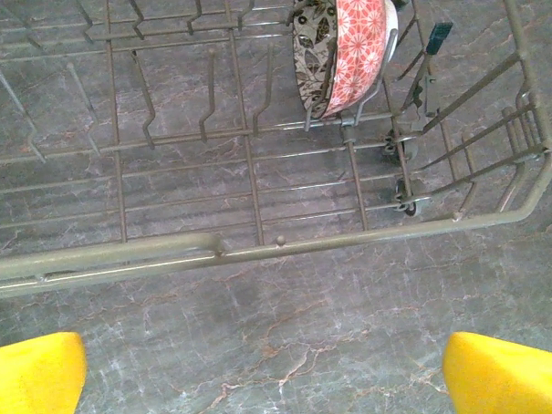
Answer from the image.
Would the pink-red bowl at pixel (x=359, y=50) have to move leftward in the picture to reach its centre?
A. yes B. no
A

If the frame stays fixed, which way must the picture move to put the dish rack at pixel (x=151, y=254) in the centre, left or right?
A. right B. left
A

